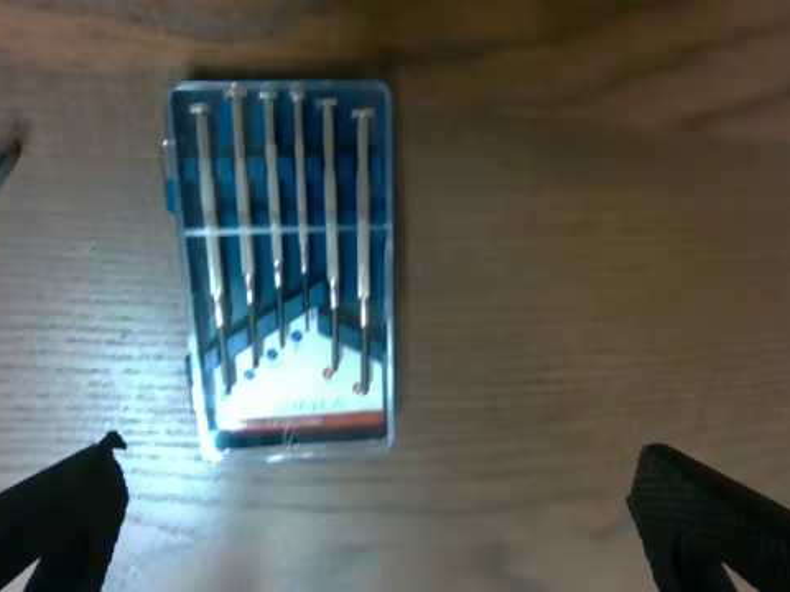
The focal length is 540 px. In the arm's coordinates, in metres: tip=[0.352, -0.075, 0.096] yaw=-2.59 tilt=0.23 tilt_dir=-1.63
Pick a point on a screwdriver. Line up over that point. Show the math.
Screwdriver: at (201, 109)
Spot straight below the gripper: (337, 320)
Gap right in the picture ≈ -0.043 m
Gap up in the picture ≈ 0.072 m
Picture right, in the arm's axes = (cos(yaw), sin(yaw)) = (cos(-2.59), sin(-2.59)) = (-0.852, -0.524)
Picture up, in the arm's axes = (-sin(yaw), cos(yaw)) = (0.524, -0.852)
Move = gap right · picture right + gap up · picture up = -0.043 · (-0.852, -0.524) + 0.072 · (0.524, -0.852) = (0.074, -0.039) m
Goal = tip + move = (0.352, -0.075) + (0.074, -0.039) = (0.426, -0.114) m
Length of the move = √(0.074² + (-0.039)²) = 0.084 m
Lined up before the move (within 0.02 m)? 0.084 ≥ 0.02, so no
